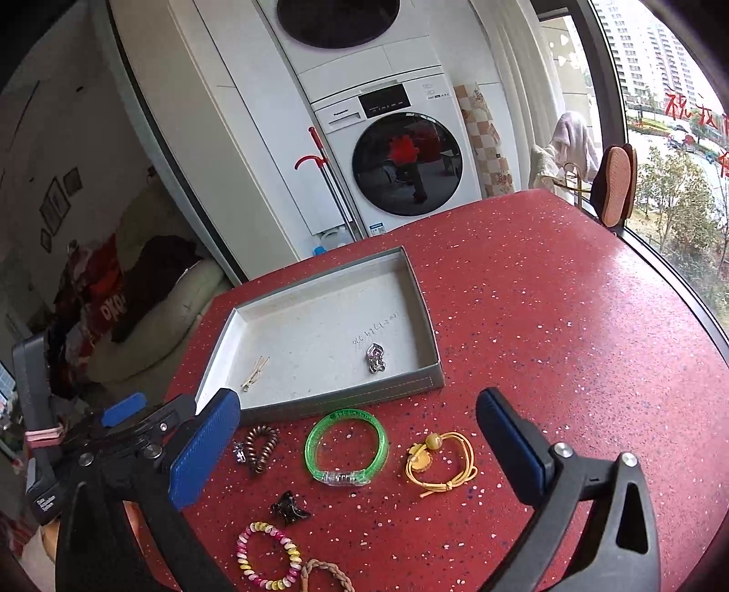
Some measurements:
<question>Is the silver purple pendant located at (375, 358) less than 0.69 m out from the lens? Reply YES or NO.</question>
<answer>YES</answer>
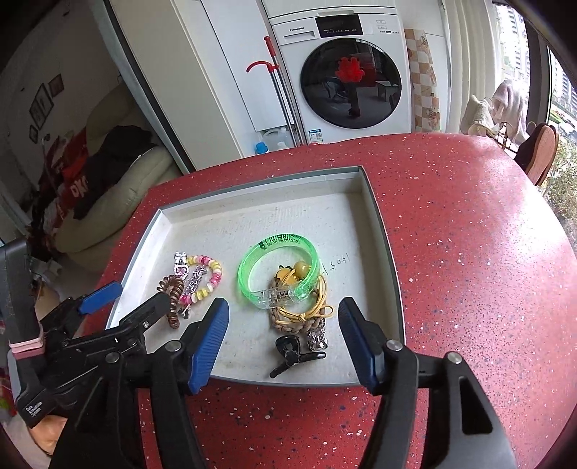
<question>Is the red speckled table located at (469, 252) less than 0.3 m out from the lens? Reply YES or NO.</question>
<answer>YES</answer>
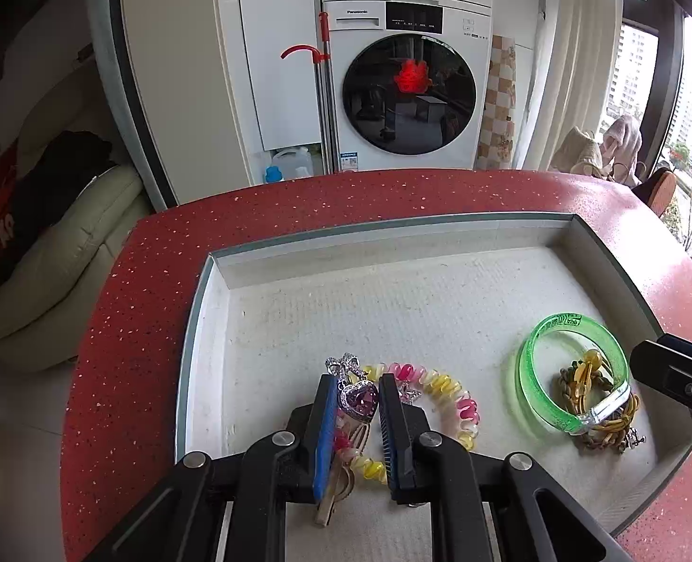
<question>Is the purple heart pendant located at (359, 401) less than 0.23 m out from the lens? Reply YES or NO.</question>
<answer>YES</answer>
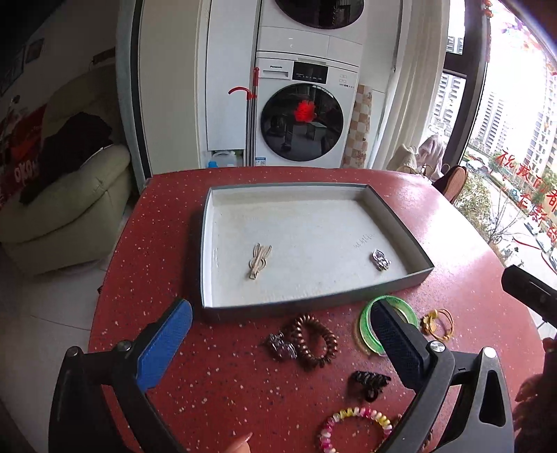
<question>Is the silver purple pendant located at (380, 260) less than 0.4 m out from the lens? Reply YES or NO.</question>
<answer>YES</answer>
